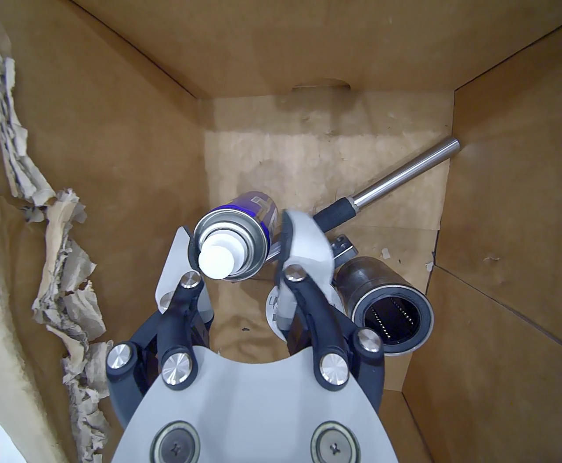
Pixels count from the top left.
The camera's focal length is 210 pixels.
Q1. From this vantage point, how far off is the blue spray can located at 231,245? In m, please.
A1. 0.101 metres.

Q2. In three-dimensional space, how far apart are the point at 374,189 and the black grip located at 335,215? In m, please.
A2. 0.040 metres.

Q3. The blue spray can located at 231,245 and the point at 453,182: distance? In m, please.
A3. 0.187 metres.

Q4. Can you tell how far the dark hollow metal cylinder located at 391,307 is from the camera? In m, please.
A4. 0.152 metres.

